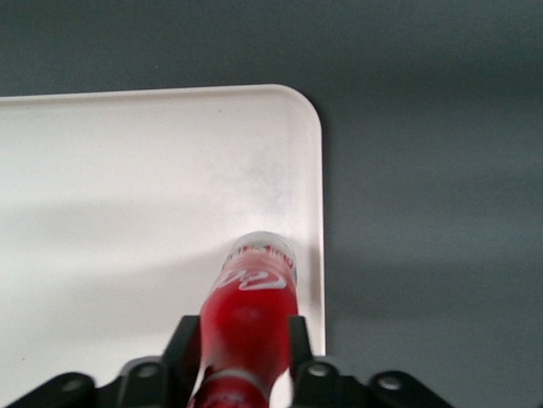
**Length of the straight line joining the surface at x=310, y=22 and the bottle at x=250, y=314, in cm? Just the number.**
21.1

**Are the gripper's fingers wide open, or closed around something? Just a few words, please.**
Closed around something

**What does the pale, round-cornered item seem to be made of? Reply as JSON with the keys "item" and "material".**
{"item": "pale round-cornered tray", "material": "plastic"}

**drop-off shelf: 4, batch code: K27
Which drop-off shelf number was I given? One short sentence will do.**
The drop-off shelf number is 4.

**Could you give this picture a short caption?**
Red bottle over a white tray

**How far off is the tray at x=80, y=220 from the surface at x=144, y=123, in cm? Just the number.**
8.9

